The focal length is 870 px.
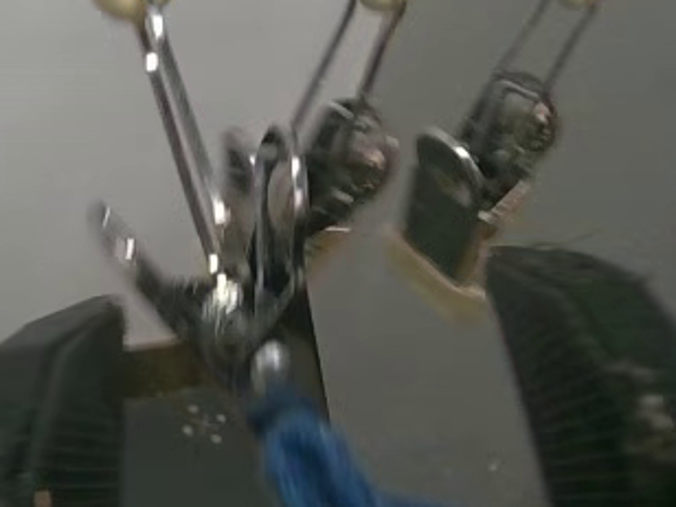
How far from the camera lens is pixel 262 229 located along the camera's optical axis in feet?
0.453

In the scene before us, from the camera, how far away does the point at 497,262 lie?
10.7 cm

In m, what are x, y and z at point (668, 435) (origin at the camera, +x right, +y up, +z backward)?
(0.026, -0.014, -0.072)

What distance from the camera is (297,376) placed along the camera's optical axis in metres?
0.107

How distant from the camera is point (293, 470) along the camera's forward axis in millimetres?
103

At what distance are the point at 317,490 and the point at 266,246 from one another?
0.044 m

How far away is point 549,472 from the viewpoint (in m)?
0.087

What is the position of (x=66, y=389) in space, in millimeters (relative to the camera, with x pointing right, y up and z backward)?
(-26, -13, -82)

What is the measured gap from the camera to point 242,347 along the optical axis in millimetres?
113

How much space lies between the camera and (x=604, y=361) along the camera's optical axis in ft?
0.260

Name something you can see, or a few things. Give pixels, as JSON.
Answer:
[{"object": "clip", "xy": [227, 319]}]

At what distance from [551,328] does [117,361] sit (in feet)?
0.164

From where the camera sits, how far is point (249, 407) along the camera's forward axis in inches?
4.20
